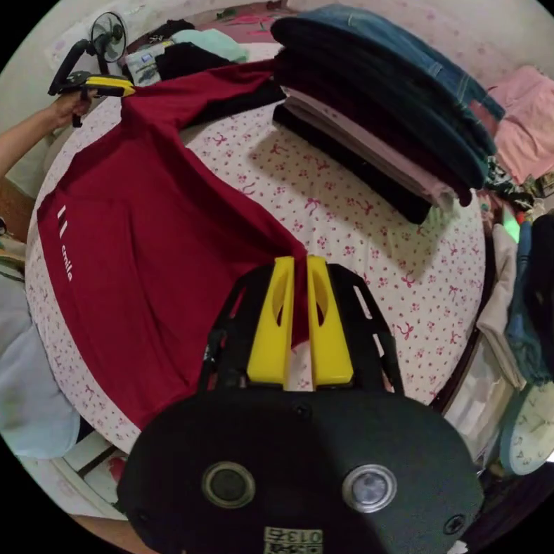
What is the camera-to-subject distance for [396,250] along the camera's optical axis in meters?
0.263

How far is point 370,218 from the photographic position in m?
0.270

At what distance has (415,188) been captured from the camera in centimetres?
21.9

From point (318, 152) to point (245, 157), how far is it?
125 mm

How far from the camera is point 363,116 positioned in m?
0.174

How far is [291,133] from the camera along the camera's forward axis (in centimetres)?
29.6

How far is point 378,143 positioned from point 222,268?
0.264 metres

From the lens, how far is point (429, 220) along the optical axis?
10.81 inches

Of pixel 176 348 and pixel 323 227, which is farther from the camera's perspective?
pixel 323 227

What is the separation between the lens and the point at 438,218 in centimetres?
27.7

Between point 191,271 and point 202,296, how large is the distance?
36 mm

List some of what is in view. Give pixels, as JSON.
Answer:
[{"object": "wall clock", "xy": [538, 427]}, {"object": "fan", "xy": [109, 37]}]

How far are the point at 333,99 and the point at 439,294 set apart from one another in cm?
33.3

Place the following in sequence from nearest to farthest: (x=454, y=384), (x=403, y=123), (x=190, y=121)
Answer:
(x=403, y=123), (x=454, y=384), (x=190, y=121)

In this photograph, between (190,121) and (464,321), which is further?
(190,121)

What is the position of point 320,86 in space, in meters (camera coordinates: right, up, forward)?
(0.048, 0.240, 0.171)

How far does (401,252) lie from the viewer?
263 mm

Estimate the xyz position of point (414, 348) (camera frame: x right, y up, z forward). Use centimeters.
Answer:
(20.1, -11.1, 23.8)
